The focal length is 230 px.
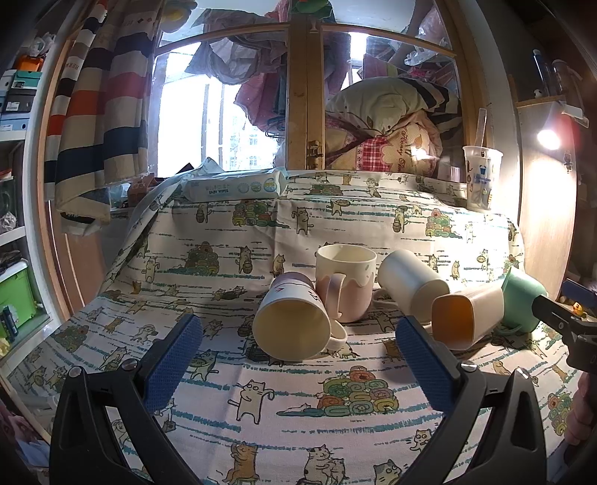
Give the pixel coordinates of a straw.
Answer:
(481,128)

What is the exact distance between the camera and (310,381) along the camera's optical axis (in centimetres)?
19.9

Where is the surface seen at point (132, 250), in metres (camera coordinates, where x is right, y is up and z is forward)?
(-0.334, -0.001, 0.376)

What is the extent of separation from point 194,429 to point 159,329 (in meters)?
0.172

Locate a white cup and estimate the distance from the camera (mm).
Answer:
(412, 282), 278 mm

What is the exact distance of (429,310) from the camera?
274mm

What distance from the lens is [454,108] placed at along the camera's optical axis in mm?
519

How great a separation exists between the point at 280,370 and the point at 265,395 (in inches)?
1.46

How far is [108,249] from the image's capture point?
1.402 feet

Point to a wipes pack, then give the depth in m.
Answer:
(235, 187), 0.411 m

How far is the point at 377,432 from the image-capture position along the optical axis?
135 millimetres

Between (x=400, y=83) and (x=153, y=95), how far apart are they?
1.289 meters

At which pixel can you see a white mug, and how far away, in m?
[291, 321], 0.218 m

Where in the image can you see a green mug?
(522, 299)

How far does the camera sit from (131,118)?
1.114ft

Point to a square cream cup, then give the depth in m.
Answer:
(466,317), 0.202 m

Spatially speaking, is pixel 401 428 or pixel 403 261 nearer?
pixel 401 428

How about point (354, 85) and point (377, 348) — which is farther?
point (354, 85)

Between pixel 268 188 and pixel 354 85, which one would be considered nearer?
pixel 268 188

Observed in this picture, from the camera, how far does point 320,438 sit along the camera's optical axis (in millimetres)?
135

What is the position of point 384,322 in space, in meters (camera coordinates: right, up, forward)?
(0.123, -0.104, 0.298)

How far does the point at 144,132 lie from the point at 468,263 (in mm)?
778

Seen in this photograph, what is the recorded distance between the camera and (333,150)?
59.8cm
